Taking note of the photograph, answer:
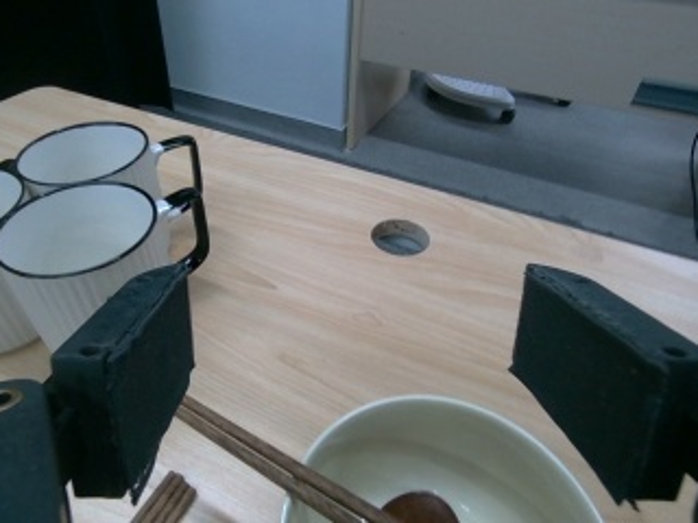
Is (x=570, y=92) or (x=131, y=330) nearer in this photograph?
(x=131, y=330)

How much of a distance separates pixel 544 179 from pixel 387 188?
51.53 inches

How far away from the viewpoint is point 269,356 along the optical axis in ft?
1.02

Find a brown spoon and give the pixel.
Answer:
[419, 511]

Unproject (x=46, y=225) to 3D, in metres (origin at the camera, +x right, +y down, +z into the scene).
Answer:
(-0.183, -0.022, 0.272)

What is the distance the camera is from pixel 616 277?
387 millimetres

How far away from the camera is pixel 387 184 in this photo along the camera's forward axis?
472mm

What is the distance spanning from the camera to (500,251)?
40.3 cm

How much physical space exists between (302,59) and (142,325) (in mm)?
1658

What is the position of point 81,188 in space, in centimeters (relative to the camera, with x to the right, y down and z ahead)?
(-16.5, -4.5, 27.9)

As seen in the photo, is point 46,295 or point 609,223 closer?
point 46,295

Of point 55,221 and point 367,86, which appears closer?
point 55,221

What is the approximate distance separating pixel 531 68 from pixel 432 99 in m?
0.74

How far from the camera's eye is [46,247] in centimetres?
27.3

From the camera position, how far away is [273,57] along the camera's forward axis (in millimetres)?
1606

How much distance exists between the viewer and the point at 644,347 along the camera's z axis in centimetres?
6.9

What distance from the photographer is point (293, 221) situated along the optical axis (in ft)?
1.37

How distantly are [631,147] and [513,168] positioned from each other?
19.73 inches
